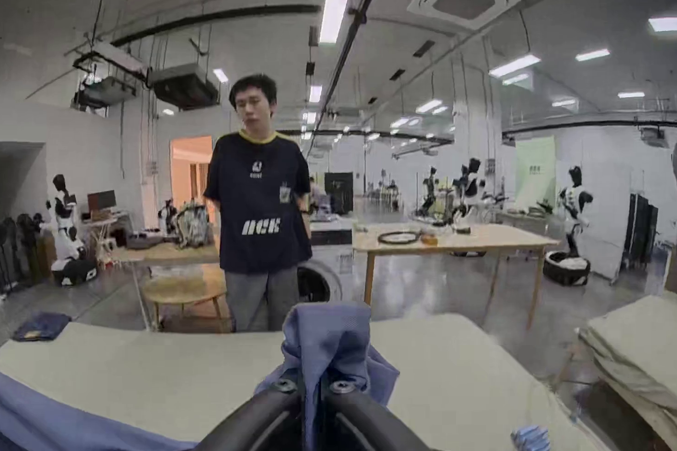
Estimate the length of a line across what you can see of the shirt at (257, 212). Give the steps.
Physical span ≈ 58.6 cm
Opposite edges: (256, 142), (259, 273)
Apparent span = sqrt((259 - 256)^2 + (273 - 142)^2) = 131 px
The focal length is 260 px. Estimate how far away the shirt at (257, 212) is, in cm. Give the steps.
Distance from the camera = focal length * physical span / apparent span = 260 * 58.6 / 131 = 116.3 cm
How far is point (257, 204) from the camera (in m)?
1.110
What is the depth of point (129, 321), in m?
1.942
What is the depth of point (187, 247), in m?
1.500
